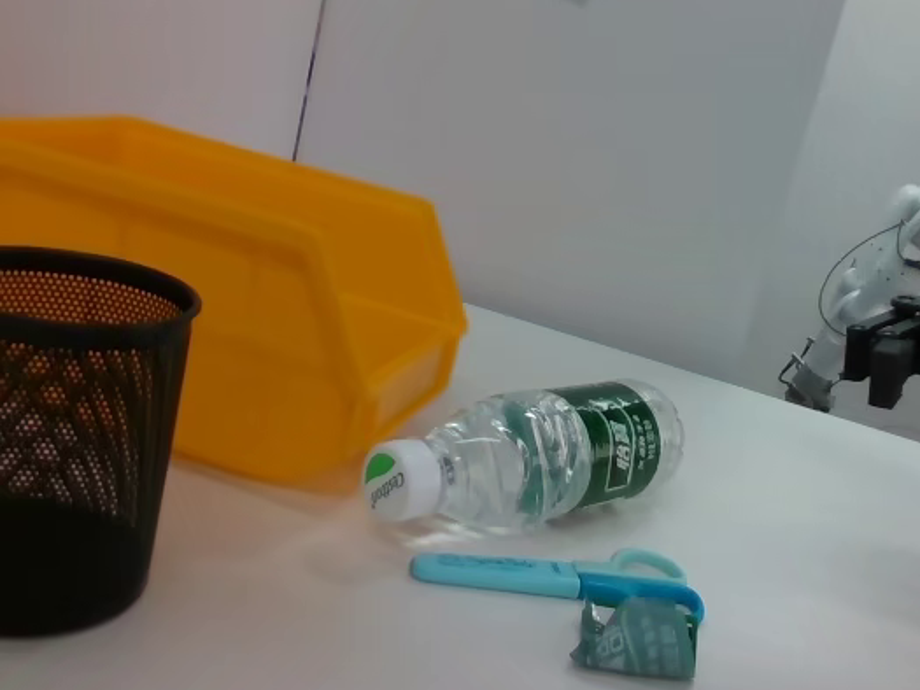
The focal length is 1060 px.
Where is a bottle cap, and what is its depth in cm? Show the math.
Pixel: (403, 480)
Endpoints: (363, 480), (442, 480)
Apparent size = 442 - 363 = 79 px
Actual size ~ 3.3 cm
Depth = focal length * actual size / apparent size = 1060 * 3.3 / 79 = 44.3 cm
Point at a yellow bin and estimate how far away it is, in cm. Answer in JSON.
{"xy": [328, 328], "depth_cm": 43.5}
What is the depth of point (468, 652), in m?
0.39
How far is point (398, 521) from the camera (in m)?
0.43
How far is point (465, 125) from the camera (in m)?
0.86
